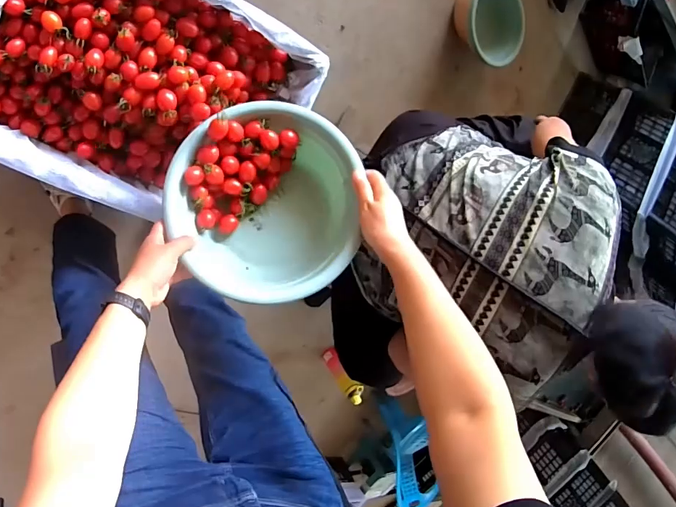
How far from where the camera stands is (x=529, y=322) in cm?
62.6

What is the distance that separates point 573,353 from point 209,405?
57.3cm

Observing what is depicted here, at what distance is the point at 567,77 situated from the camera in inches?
63.51

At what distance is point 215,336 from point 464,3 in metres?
1.111

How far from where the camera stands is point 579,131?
1.673 metres

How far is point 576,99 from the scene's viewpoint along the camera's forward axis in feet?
5.343

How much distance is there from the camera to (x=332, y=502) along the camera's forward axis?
0.542m

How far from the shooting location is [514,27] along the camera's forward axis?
1.319 m

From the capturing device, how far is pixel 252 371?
673 mm

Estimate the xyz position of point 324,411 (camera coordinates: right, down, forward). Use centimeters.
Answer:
(-2.9, 75.2, 206.0)

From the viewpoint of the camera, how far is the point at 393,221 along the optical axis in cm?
53.0

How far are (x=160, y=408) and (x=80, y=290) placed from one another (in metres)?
0.235

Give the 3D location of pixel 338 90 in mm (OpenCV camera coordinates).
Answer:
(18, -426, 1134)

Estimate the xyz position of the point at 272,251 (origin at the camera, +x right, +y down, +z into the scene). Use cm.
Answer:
(-9.6, -0.2, 65.3)

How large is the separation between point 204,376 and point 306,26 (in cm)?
82.9

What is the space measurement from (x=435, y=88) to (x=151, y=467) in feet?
4.130

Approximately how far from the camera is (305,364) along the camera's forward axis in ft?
5.822
